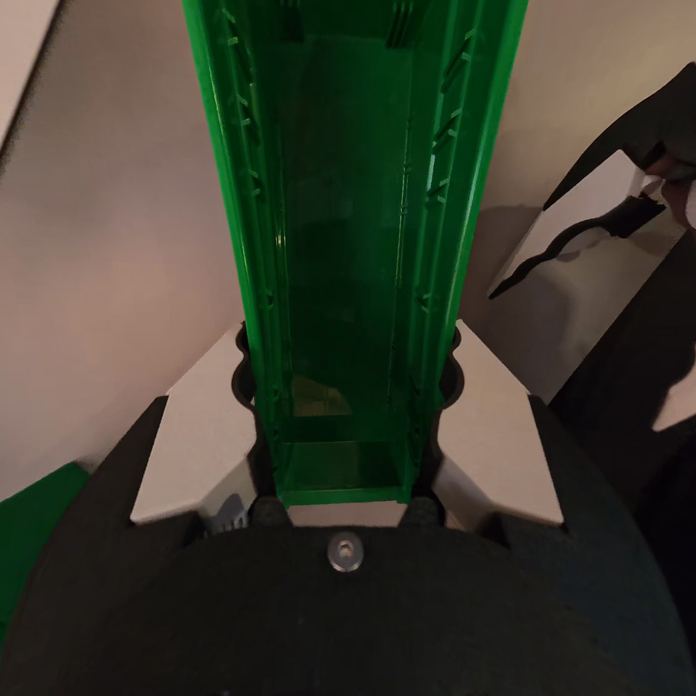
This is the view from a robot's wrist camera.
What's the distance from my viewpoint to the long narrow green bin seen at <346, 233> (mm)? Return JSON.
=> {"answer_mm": 178}
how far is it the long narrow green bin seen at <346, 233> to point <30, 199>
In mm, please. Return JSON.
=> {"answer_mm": 221}
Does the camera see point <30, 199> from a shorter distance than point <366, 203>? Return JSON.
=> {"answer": false}
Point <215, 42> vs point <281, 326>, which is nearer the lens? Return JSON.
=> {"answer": "point <215, 42>"}
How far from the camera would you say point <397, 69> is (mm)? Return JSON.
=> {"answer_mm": 157}
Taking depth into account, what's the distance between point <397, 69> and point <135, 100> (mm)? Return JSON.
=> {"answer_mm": 171}
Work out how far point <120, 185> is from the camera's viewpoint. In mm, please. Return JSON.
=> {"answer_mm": 203}
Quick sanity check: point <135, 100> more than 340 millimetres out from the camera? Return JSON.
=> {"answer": false}
